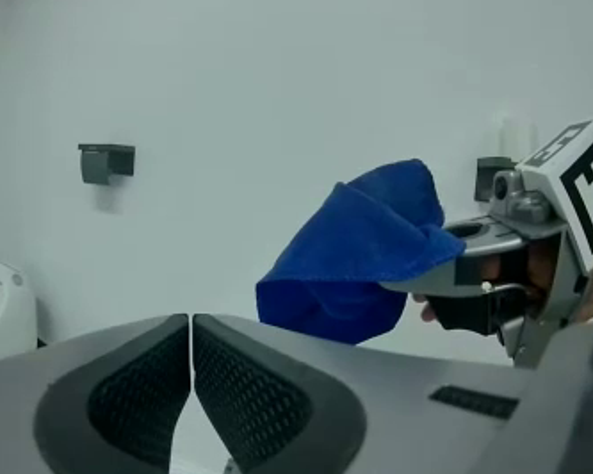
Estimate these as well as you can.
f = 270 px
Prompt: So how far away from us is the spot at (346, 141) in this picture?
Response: It's 649 millimetres away.

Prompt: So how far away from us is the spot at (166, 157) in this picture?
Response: It's 699 millimetres away.

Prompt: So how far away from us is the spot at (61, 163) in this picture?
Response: It's 748 millimetres away.

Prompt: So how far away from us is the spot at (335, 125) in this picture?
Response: It's 643 millimetres away.

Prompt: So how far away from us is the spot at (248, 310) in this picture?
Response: It's 771 millimetres away.

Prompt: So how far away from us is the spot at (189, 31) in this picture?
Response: It's 607 millimetres away.

